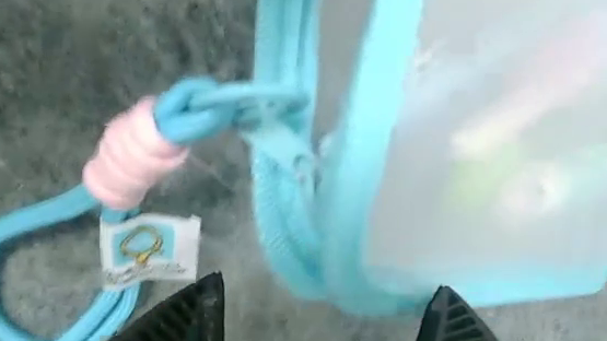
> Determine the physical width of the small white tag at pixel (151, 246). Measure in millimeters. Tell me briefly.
The small white tag at pixel (151, 246) measures 23mm across.
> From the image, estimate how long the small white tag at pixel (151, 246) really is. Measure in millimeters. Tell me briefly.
The span of the small white tag at pixel (151, 246) along its longest direction is 33mm.
